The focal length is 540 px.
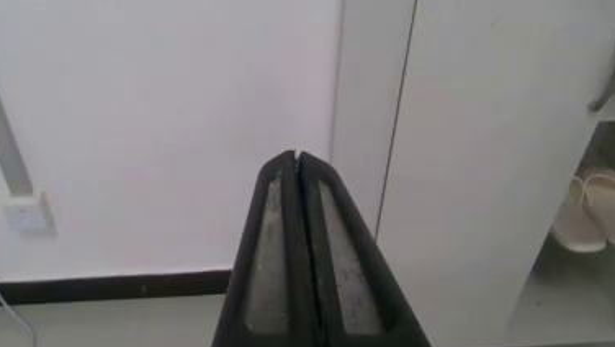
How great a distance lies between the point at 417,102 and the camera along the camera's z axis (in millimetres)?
501

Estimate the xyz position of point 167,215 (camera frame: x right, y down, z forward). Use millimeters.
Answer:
(-230, 67, 854)

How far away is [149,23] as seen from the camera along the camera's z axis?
2.188ft

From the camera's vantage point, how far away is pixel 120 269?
91.2 centimetres

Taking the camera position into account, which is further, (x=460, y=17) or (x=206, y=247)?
(x=206, y=247)

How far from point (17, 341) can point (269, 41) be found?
66.9 centimetres

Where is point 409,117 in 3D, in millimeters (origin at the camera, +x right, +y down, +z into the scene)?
(91, -51, 508)

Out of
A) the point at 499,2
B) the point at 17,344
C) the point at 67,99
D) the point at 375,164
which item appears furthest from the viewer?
the point at 17,344

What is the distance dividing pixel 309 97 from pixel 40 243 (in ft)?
1.668

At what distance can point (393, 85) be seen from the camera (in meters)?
0.497

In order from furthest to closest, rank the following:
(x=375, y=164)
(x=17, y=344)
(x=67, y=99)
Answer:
(x=17, y=344) > (x=67, y=99) > (x=375, y=164)

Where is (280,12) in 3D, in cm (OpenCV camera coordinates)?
(-3.7, -20.3, 68.5)

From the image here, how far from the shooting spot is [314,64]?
2.410ft

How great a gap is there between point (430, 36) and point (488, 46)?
5.5 centimetres

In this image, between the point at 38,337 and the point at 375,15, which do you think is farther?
the point at 38,337

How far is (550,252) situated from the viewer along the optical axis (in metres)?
0.939

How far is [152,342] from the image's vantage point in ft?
2.929

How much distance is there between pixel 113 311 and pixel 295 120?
1.598ft

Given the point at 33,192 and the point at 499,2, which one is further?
the point at 33,192

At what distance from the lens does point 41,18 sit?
64.0 centimetres

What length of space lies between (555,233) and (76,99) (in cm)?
65.5

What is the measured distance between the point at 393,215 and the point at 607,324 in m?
0.470

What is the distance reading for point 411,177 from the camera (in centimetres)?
55.6
